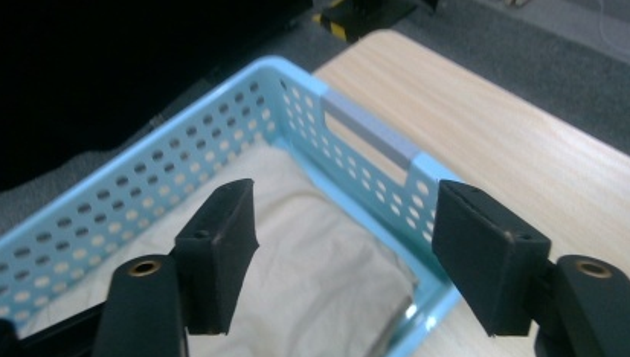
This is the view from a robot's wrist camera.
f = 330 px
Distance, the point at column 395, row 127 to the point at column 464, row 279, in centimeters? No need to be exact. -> It's about 24 cm.
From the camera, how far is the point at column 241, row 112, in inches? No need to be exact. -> It's roughly 11 in from the lens.
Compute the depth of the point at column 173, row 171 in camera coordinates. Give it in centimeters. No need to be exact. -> It's about 26 cm away.
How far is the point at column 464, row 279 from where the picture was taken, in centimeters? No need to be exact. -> The camera is 8 cm from the point at column 464, row 279.
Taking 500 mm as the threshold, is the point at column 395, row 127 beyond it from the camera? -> No
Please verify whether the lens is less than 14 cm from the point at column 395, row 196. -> No
